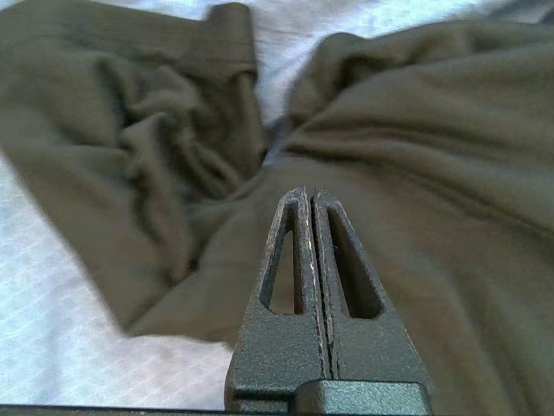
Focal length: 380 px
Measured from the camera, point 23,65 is 16 cm away.
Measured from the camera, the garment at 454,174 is 16 cm away.
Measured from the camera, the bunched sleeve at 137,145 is 16 cm away.
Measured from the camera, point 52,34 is 16 cm away.
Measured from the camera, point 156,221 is 16 cm away.
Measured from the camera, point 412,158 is 16 cm away.
